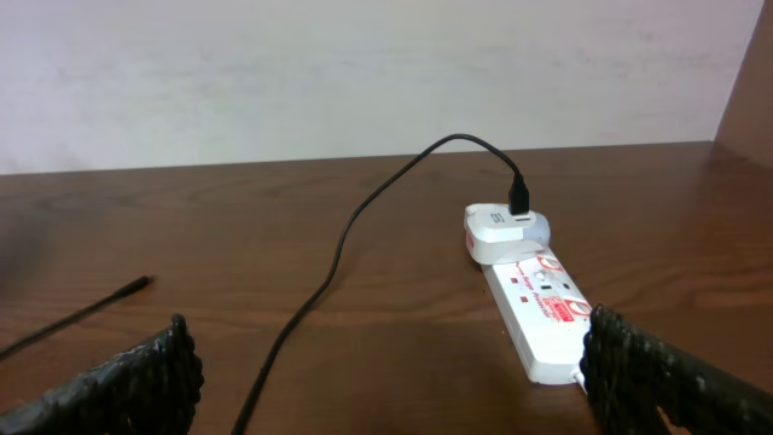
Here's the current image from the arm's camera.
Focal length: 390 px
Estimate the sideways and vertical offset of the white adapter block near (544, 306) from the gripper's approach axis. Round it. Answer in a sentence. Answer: The gripper should go 12 cm to the right and 11 cm down.
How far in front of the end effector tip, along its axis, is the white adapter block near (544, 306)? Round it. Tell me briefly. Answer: Close to 17 cm.
